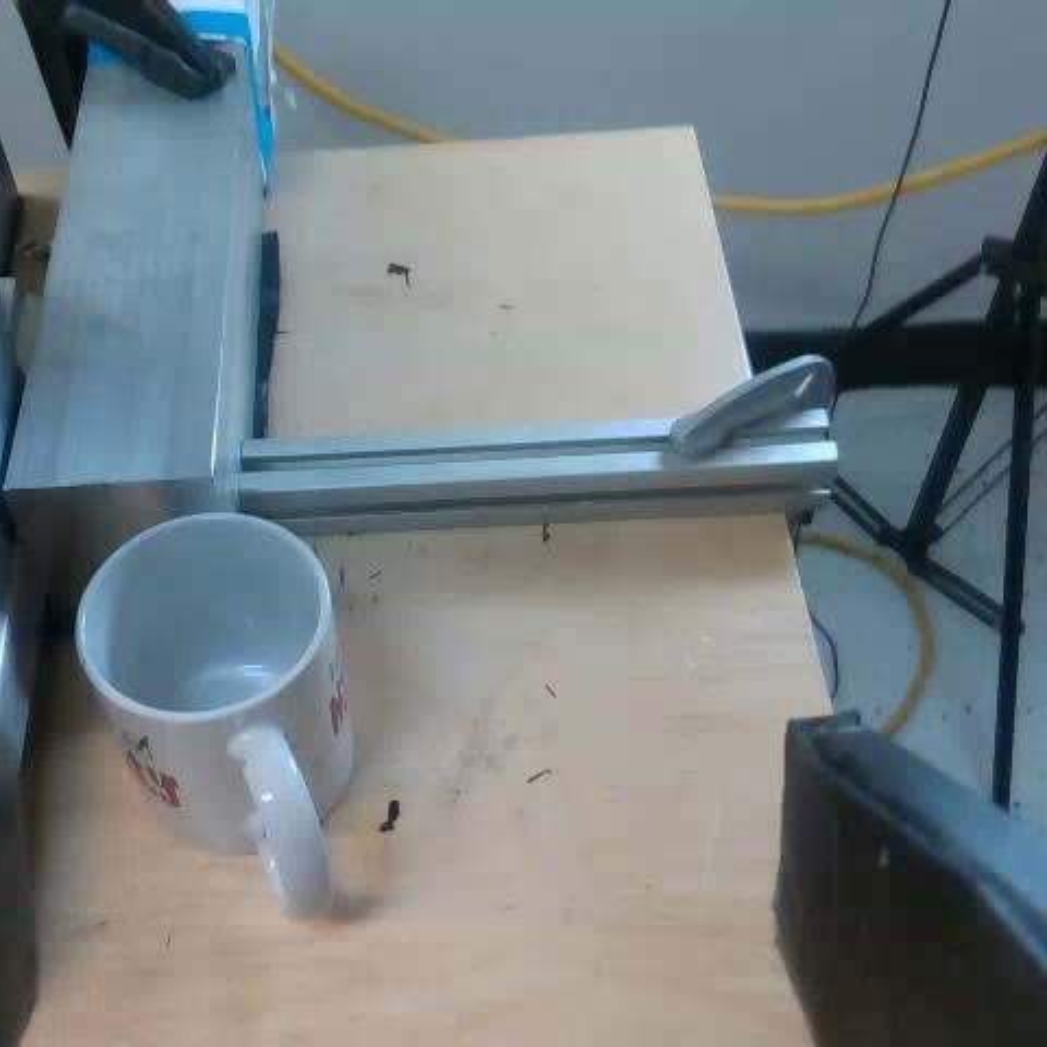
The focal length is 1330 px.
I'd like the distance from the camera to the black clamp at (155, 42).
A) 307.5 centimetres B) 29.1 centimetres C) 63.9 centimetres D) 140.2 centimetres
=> C
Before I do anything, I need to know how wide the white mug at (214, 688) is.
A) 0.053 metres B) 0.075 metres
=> B
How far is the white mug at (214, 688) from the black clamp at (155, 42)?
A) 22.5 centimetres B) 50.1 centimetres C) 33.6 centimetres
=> C
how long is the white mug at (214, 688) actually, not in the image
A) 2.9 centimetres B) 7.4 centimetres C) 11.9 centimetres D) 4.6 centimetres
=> C
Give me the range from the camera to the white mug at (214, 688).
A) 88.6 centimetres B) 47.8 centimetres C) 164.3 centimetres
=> B
